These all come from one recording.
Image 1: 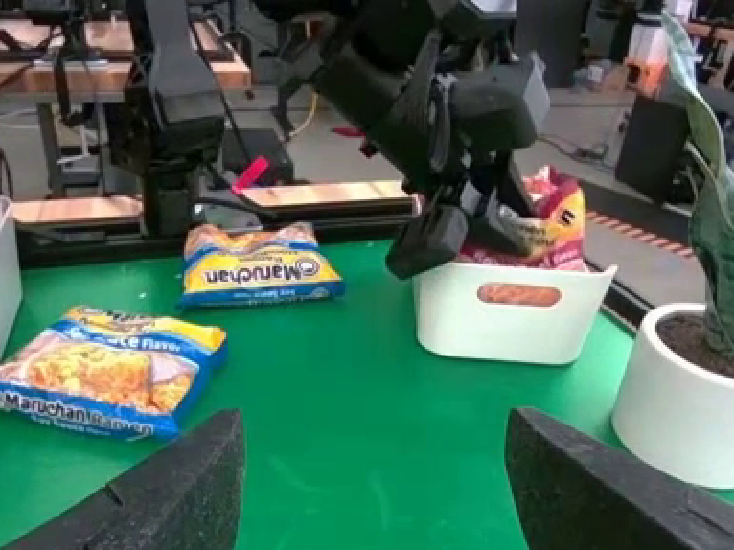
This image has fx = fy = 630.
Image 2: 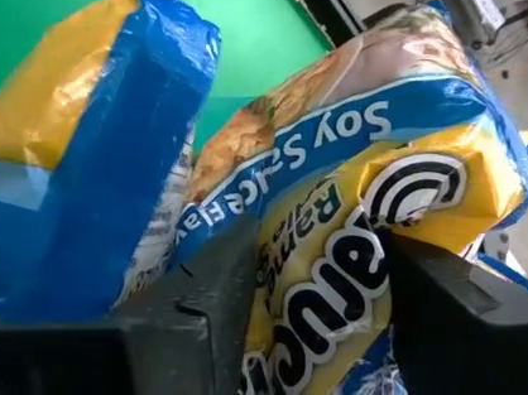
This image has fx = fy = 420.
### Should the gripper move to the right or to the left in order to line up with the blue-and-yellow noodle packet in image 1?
left

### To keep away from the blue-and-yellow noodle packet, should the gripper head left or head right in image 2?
left

